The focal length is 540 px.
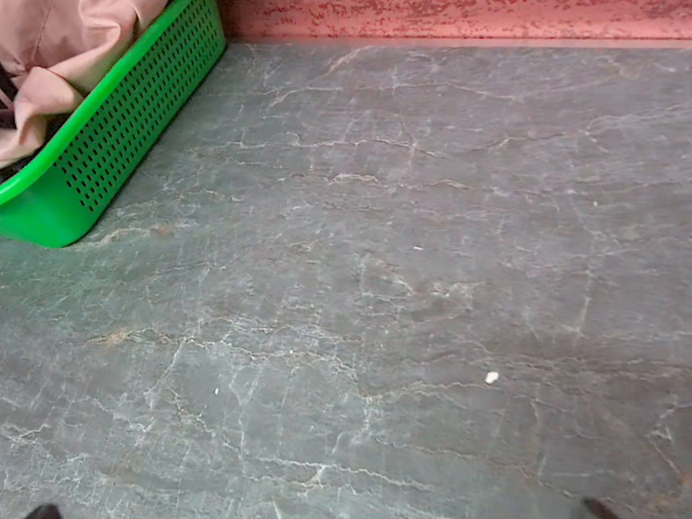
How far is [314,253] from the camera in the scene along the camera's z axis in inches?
15.61

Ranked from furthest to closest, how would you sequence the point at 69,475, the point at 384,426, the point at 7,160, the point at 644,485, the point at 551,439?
the point at 7,160
the point at 69,475
the point at 384,426
the point at 551,439
the point at 644,485

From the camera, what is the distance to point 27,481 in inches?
13.79

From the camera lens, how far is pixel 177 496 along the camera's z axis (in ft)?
1.037

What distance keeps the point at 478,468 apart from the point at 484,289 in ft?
0.335

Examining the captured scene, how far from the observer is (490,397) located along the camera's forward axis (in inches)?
11.87

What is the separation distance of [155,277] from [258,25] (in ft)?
1.150

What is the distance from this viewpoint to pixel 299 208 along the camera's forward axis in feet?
1.408

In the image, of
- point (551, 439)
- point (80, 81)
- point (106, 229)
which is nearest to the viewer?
point (551, 439)

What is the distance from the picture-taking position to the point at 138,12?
457mm

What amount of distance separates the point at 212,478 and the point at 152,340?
118 mm

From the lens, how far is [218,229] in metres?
0.441

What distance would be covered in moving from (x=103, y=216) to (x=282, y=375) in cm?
26.7

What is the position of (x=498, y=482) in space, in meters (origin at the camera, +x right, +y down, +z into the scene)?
(0.072, 0.101, 0.276)

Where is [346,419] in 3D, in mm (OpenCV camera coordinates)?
(-2, 85, 316)

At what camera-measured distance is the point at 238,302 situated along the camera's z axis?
0.389 m

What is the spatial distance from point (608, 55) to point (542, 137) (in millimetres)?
94

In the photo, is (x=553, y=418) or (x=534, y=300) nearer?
(x=553, y=418)

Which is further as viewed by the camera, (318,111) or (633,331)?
(318,111)

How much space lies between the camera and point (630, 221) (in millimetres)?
340

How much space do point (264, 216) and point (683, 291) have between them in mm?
283

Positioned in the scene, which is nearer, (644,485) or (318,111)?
(644,485)

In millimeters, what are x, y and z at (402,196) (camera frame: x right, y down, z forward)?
(40, -45, 404)
